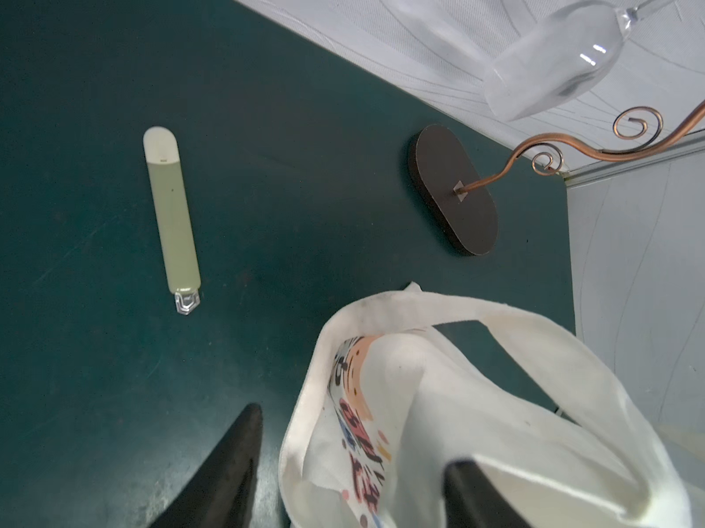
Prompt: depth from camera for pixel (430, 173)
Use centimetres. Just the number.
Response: 43.6

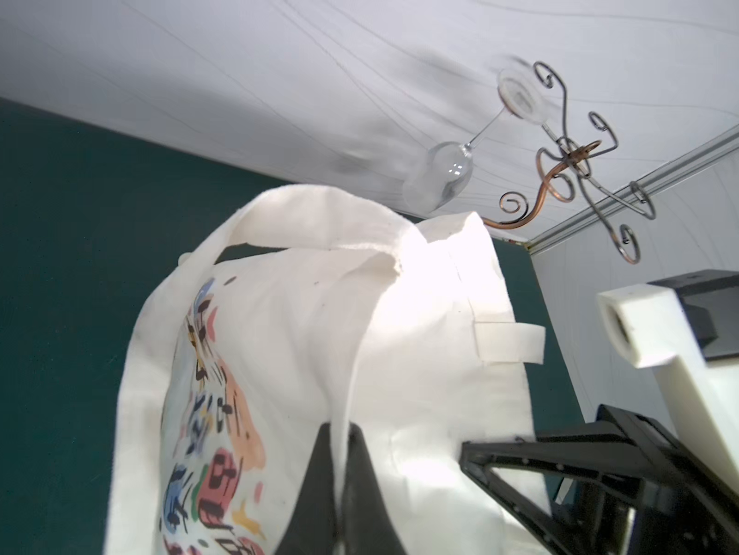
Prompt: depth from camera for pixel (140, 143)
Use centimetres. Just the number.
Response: 44.0

